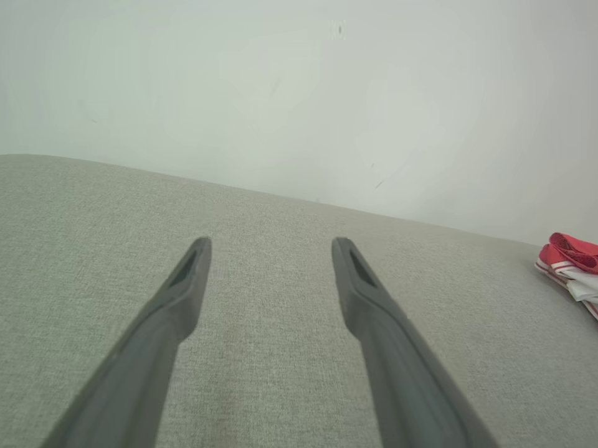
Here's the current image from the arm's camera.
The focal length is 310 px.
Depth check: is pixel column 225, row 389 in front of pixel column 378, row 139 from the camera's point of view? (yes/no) yes
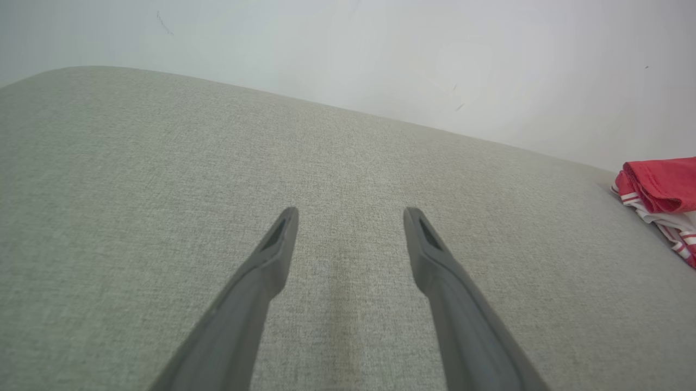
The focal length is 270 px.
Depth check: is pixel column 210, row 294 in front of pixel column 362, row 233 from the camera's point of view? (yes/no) yes
